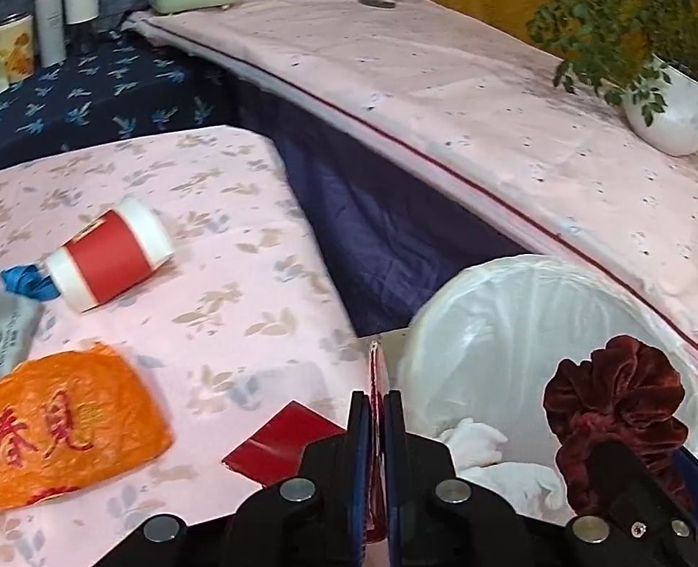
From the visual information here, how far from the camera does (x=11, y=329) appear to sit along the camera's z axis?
0.24m

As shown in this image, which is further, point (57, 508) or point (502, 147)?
point (502, 147)

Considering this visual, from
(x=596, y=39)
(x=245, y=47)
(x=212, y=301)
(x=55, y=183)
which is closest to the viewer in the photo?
(x=212, y=301)

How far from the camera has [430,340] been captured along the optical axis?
0.28 metres

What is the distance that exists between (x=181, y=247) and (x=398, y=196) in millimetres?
407

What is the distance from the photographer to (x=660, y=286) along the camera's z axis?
1.004 feet

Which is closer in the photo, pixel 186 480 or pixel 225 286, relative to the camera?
pixel 186 480

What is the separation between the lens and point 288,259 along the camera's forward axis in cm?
32.5

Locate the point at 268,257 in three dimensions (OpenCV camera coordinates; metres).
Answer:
(-0.060, -0.019, 0.325)

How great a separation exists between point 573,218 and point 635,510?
30.6 cm

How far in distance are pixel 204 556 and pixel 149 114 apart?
0.76 m

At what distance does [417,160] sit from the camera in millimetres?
421

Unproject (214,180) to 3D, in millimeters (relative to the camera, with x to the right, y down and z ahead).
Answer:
(-125, -95, 389)

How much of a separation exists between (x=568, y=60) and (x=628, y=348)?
1.897 feet

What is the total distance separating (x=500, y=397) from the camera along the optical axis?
1.431 feet

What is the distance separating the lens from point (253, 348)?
272mm

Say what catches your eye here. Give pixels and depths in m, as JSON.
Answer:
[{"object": "higher pink shelf", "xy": [591, 167], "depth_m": 0.447}, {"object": "potted plant", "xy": [671, 109], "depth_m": 0.490}, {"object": "pink table", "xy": [232, 253], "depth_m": 0.326}, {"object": "blue scrap", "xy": [30, 282], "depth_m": 0.266}, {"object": "orange plastic bag", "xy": [59, 433], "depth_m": 0.188}, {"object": "white-lined trash bin", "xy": [519, 282], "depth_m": 0.342}]

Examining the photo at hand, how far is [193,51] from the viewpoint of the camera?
632mm
